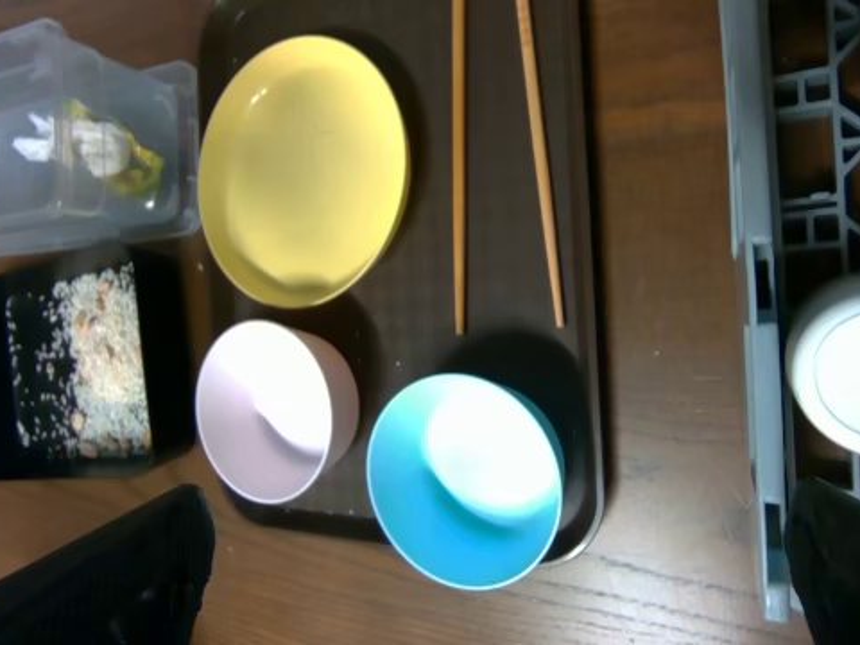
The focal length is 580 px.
Relative to the jaws, the side-to-side position of the light blue bowl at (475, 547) is 8 mm left.
Relative to the jaws, the side-to-side position of the yellow plate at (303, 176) is 133 mm left.
According to the wrist camera, the light blue bowl sits relative to the claw's center line at 198 mm down.
In camera coordinates, the light blue bowl has a depth of 349 mm.
